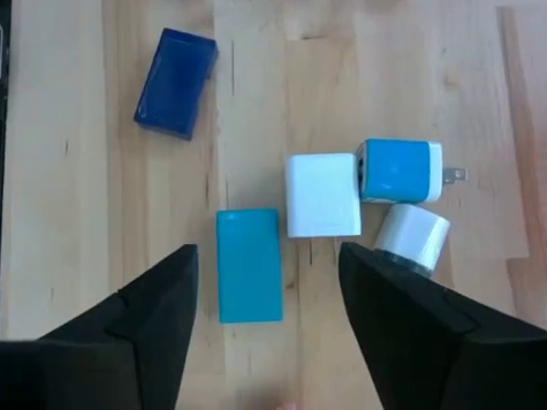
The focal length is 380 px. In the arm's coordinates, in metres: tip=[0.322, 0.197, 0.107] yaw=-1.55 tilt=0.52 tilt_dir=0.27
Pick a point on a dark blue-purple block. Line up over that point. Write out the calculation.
Dark blue-purple block: pixel (175, 81)
Going straight down, the gripper lands at: (285, 258)
Gap right in the picture ≈ -0.064 m
Gap up in the picture ≈ 0.105 m
Picture right, in the arm's axes = (cos(yaw), sin(yaw)) = (cos(-1.55), sin(-1.55)) = (0.021, -1.000)
Picture up, in the arm's axes = (-sin(yaw), cos(yaw)) = (1.000, 0.021)
Move = gap right * picture right + gap up * picture up = -0.064 * (0.021, -1.000) + 0.105 * (1.000, 0.021) = (0.104, 0.066) m
New position = tip + move = (0.322, 0.197) + (0.104, 0.066) = (0.426, 0.263) m
Distance to move = sqrt(0.104^2 + 0.066^2) = 0.123 m
Lined up before moving (within 0.02 m)? 0.123 >= 0.02, so no
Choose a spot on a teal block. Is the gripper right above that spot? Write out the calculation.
Teal block: pixel (250, 266)
Going straight down, the gripper lands at: (285, 258)
Gap right in the picture ≈ -0.019 m
Gap up in the picture ≈ -0.005 m
Picture right, in the arm's axes = (cos(yaw), sin(yaw)) = (cos(-1.55), sin(-1.55)) = (0.021, -1.000)
Picture up, in the arm's axes = (-sin(yaw), cos(yaw)) = (1.000, 0.021)
Move = gap right * picture right + gap up * picture up = -0.019 * (0.021, -1.000) + (-0.005) * (1.000, 0.021) = (-0.005, 0.019) m
New position = tip + move = (0.322, 0.197) + (-0.005, 0.019) = (0.317, 0.216) m
Distance to move = sqrt((-0.005)^2 + 0.019^2) = 0.01965 m
Lined up (within 0.02 m)? 0.01965 < 0.02, so yes
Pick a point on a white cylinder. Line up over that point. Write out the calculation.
White cylinder: pixel (415, 235)
Going straight down, the gripper lands at: (285, 258)
Gap right in the picture ≈ 0.067 m
Gap up in the picture ≈ 0.012 m
Picture right, in the arm's axes = (cos(yaw), sin(yaw)) = (cos(-1.55), sin(-1.55)) = (0.021, -1.000)
Picture up, in the arm's axes = (-sin(yaw), cos(yaw)) = (1.000, 0.021)
Move = gap right * picture right + gap up * picture up = 0.067 * (0.021, -1.000) + 0.012 * (1.000, 0.021) = (0.013, -0.067) m
New position = tip + move = (0.322, 0.197) + (0.013, -0.067) = (0.335, 0.130) m
Distance to move = sqrt(0.013^2 + (-0.067)^2) = 0.068 m
Lined up before moving (within 0.02 m)? 0.068 >= 0.02, so no
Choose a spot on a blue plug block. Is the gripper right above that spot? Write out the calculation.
Blue plug block: pixel (400, 169)
Going straight down, the gripper lands at: (285, 258)
Gap right in the picture ≈ 0.061 m
Gap up in the picture ≈ 0.046 m
Picture right, in the arm's axes = (cos(yaw), sin(yaw)) = (cos(-1.55), sin(-1.55)) = (0.021, -1.000)
Picture up, in the arm's axes = (-sin(yaw), cos(yaw)) = (1.000, 0.021)
Move = gap right * picture right + gap up * picture up = 0.061 * (0.021, -1.000) + 0.046 * (1.000, 0.021) = (0.047, -0.060) m
New position = tip + move = (0.322, 0.197) + (0.047, -0.060) = (0.369, 0.137) m
Distance to move = sqrt(0.047^2 + (-0.060)^2) = 0.076 m
Lined up (within 0.02 m)? 0.076 >= 0.02, so no
